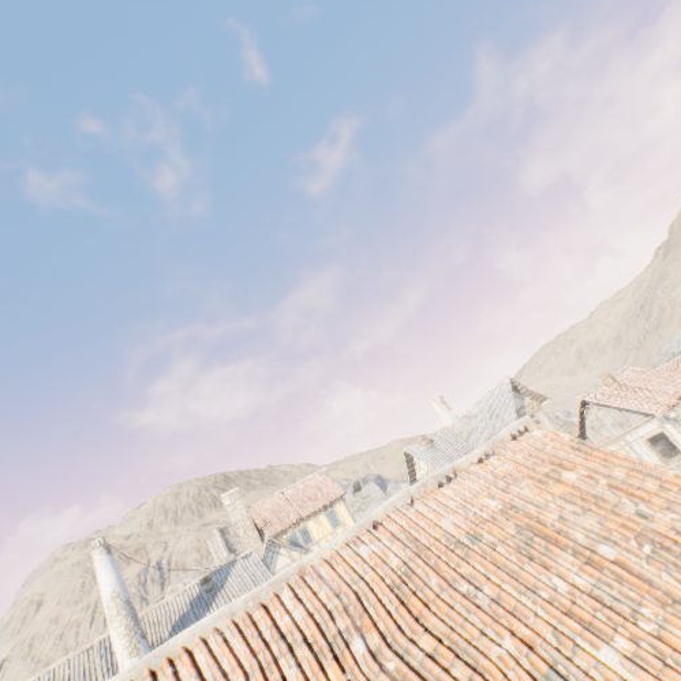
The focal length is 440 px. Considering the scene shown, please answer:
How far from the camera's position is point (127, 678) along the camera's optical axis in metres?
4.92

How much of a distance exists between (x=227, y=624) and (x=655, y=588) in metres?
4.90

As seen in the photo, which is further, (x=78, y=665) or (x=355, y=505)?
(x=355, y=505)

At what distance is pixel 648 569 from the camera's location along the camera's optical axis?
4.78m

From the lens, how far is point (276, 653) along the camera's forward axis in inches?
192

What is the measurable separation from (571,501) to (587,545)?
785 mm

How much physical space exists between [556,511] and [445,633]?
2.38m

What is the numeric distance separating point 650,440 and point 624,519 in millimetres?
28855

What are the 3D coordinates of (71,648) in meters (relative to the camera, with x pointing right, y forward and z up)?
(-48.62, 82.91, -56.48)

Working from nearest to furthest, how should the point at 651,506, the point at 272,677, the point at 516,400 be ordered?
the point at 272,677 < the point at 651,506 < the point at 516,400

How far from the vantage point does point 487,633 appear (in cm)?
450

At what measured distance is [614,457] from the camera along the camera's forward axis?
22.0ft

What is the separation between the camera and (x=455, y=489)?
677cm

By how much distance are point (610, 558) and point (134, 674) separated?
561cm

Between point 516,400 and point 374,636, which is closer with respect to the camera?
point 374,636

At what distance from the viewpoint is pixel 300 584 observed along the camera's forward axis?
5.66 meters

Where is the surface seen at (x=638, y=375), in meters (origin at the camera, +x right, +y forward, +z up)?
(19.57, 27.30, -2.37)

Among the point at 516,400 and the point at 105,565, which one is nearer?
the point at 105,565

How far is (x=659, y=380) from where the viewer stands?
86.1 feet

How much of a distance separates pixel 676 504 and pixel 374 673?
14.8 feet

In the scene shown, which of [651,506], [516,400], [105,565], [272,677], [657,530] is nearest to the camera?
[272,677]

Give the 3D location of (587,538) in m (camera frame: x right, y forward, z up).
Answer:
(3.15, 5.32, -2.52)

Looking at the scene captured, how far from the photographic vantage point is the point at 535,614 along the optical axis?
14.9 feet
